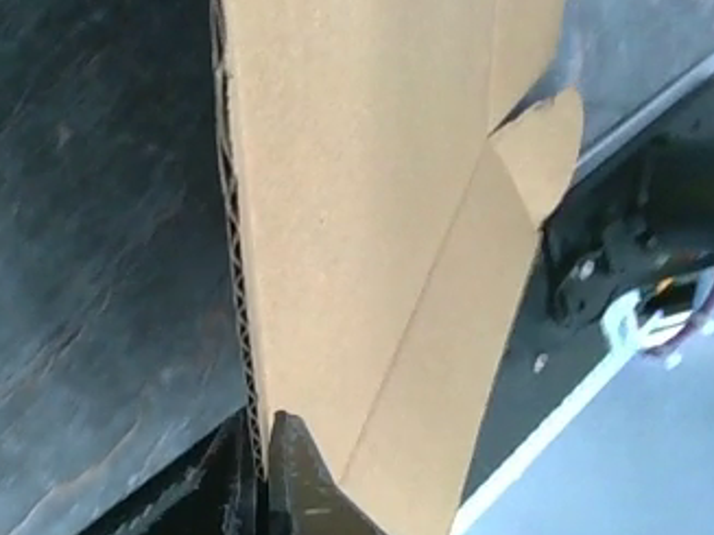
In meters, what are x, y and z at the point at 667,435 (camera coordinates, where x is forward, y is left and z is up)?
(0.570, -0.200, -0.110)

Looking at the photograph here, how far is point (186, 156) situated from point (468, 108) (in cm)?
10.3

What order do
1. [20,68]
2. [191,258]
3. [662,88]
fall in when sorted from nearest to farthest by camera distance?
[20,68]
[191,258]
[662,88]

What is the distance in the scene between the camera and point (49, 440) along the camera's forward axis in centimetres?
27.5

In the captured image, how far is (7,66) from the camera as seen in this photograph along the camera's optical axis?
0.837ft

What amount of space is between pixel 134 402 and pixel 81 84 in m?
0.110

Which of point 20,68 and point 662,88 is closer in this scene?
point 20,68

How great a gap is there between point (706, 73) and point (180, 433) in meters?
0.406

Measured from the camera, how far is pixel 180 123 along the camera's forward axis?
299mm

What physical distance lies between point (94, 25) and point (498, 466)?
29.4 centimetres

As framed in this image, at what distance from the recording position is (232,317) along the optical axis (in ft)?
1.058

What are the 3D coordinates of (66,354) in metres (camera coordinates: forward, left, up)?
(0.277, 0.097, -0.029)

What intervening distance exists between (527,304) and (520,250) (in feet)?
0.113

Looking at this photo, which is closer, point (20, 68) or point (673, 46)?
point (20, 68)

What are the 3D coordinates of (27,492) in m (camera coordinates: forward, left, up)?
(0.271, 0.109, -0.075)

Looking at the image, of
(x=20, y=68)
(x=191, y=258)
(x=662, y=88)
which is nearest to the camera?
(x=20, y=68)

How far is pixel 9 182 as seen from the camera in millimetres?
258

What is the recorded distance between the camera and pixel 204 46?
303 millimetres

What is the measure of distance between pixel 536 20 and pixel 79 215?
22.9cm

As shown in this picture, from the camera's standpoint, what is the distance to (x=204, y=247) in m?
0.310

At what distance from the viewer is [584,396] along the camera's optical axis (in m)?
0.493

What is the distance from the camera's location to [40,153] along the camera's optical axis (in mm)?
264
